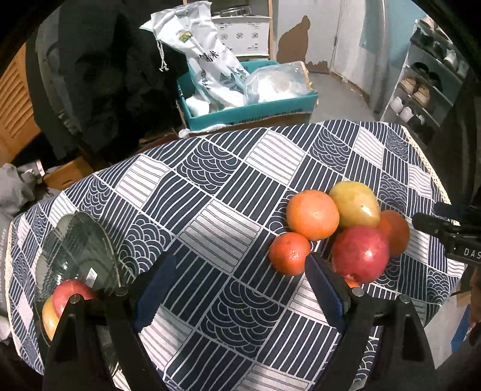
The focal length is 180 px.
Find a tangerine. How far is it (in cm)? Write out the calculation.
Location: (289, 253)
Opposite edges: (281, 273), (295, 232)
Size in pixels = √((295 - 281)² + (273 - 232)²) = 43 px
Real size ≈ 4.5 cm
Depth = focal length · real size / size in pixels = 180 · 4.5 / 43 = 18.8 cm
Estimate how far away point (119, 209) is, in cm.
22.9
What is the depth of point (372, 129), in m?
0.297
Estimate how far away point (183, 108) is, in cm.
39.5
